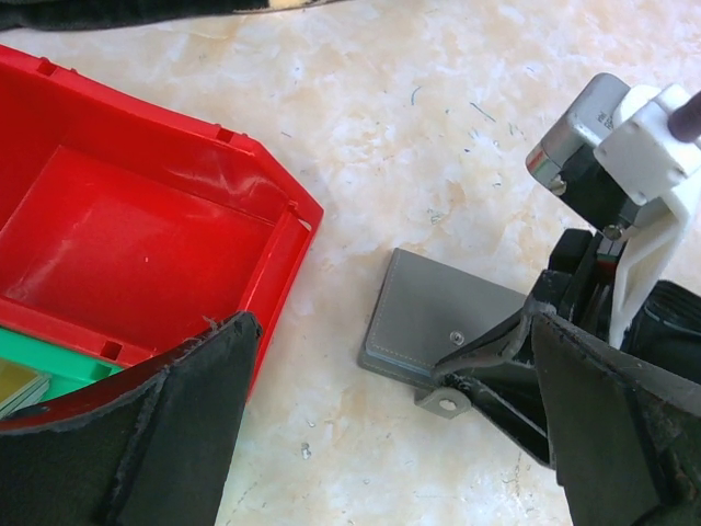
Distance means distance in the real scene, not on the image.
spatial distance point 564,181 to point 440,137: 22.8 centimeters.
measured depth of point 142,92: 32.8 centimeters.
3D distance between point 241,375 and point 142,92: 26.3 centimeters.
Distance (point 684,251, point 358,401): 27.9 centimeters.
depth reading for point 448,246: 32.3 centimeters.
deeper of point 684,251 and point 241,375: Point 684,251.
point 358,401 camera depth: 28.5 centimeters.
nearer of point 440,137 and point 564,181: Point 564,181.
